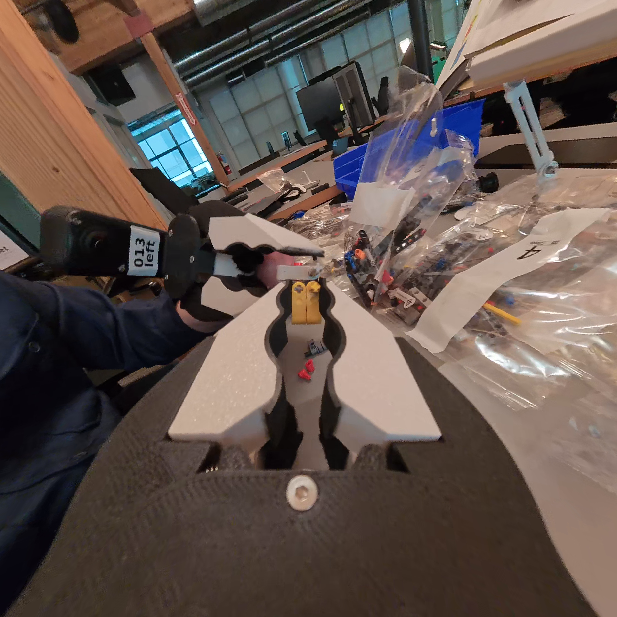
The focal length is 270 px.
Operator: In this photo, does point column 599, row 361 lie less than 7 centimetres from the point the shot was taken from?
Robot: No
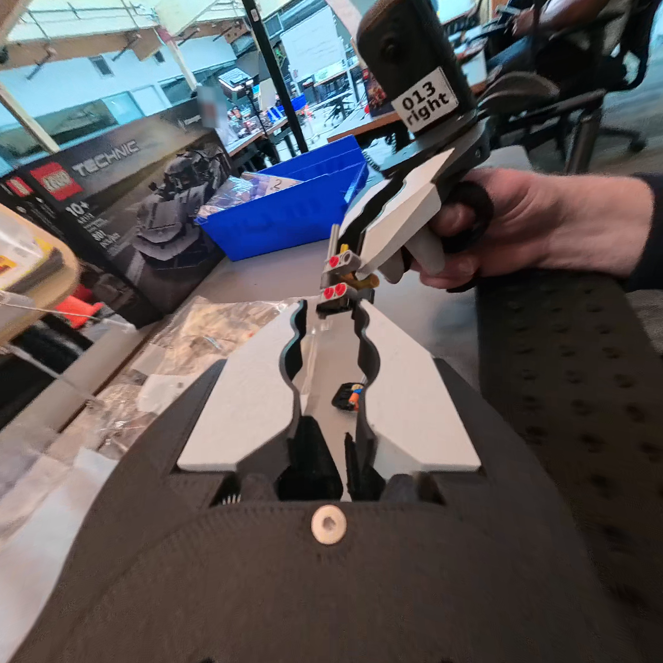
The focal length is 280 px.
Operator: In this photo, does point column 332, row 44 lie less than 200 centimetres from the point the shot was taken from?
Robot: No
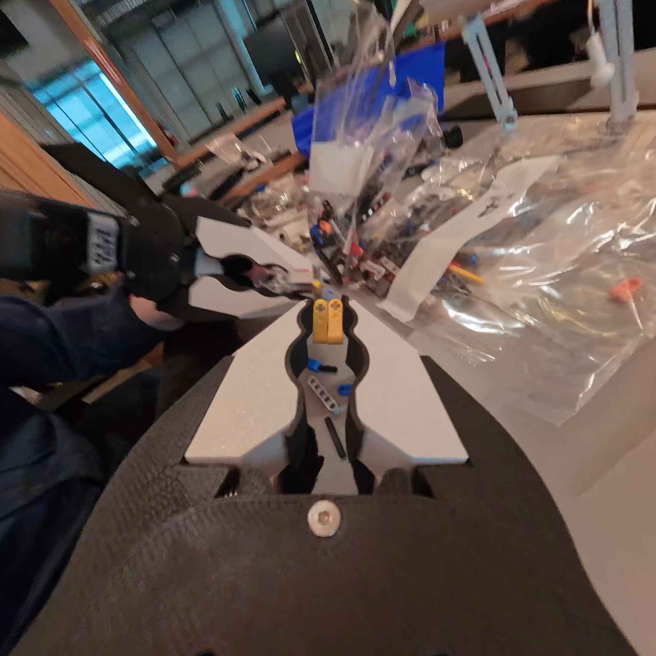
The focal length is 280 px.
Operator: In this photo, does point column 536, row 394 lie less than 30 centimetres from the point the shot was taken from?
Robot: Yes
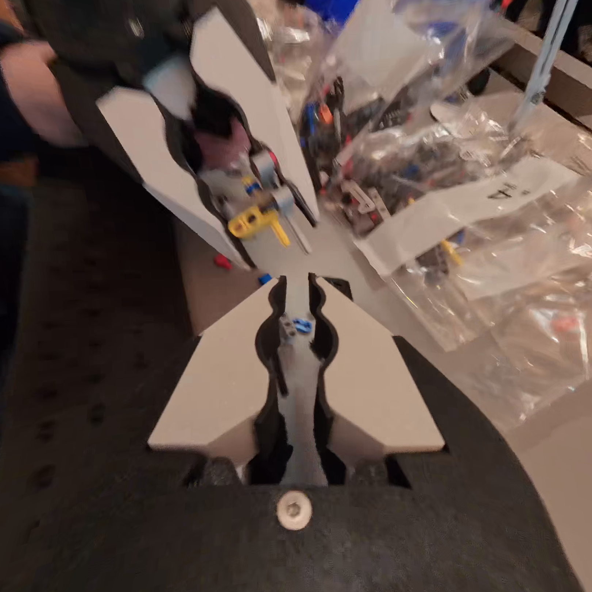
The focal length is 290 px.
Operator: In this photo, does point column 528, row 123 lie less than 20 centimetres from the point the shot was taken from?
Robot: No
